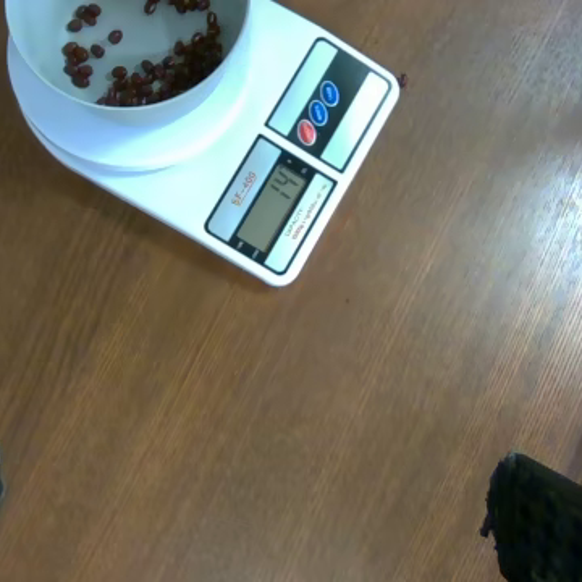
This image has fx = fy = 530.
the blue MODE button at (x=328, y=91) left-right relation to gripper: right
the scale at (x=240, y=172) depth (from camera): 31.2 cm
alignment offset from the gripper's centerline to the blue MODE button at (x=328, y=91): right 4.7 cm; up 4.1 cm
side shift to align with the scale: left 0.8 cm
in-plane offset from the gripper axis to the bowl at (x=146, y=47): left 6.1 cm; up 6.6 cm
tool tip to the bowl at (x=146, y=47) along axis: 25.8 cm
